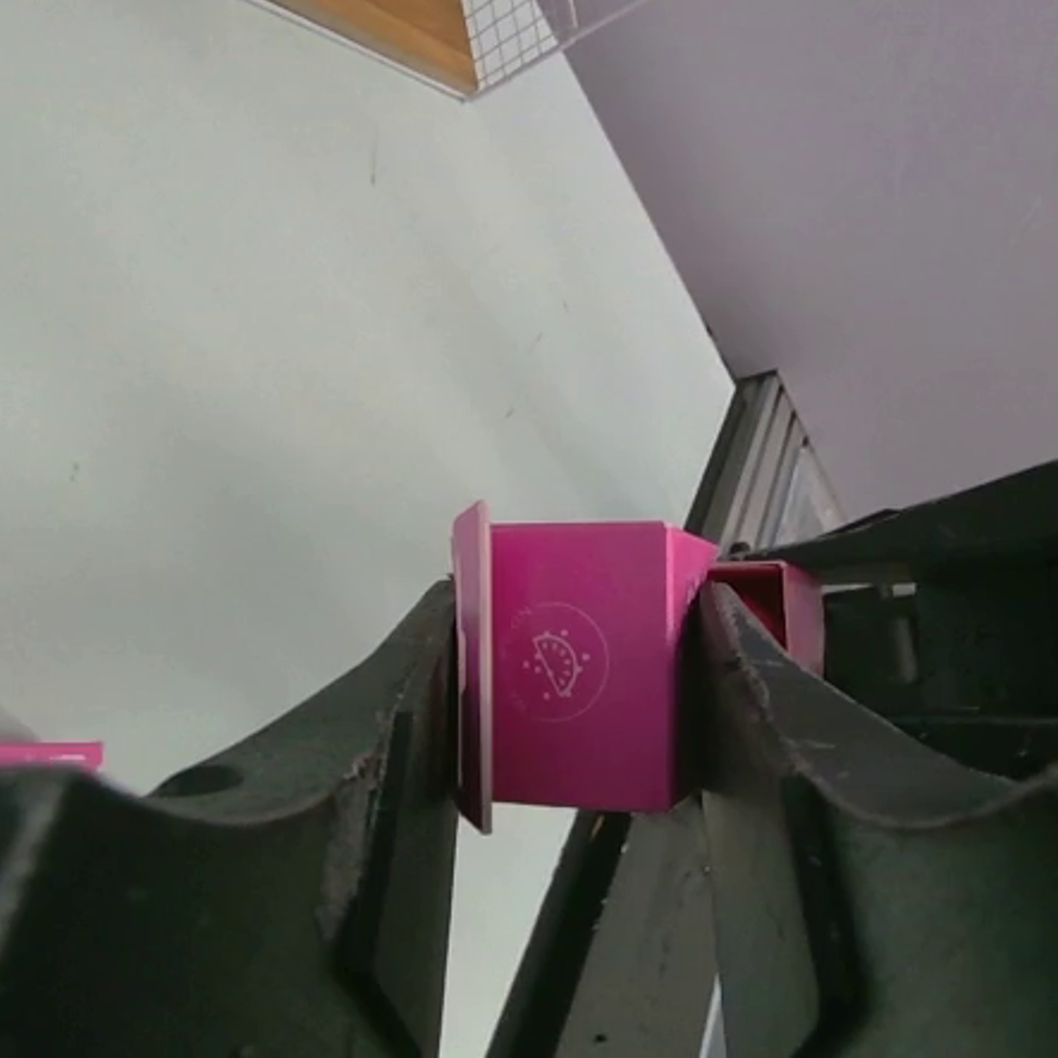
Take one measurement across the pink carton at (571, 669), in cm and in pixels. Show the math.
True size ≈ 3.7 cm
Opposite edges: (557, 804), (587, 524)
Size in the image = √((587 − 557)² + (804 − 524)²) = 282 px
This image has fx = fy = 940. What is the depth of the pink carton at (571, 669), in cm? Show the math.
Depth = focal length × true size / size in the image = 940 × 3.7 / 282 = 12.3 cm
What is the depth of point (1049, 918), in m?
0.04
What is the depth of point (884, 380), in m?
0.81
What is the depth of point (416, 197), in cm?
47.4
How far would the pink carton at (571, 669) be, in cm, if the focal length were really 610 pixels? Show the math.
Depth = focal length × true size / size in the image = 610 × 3.7 / 282 = 8.0 cm
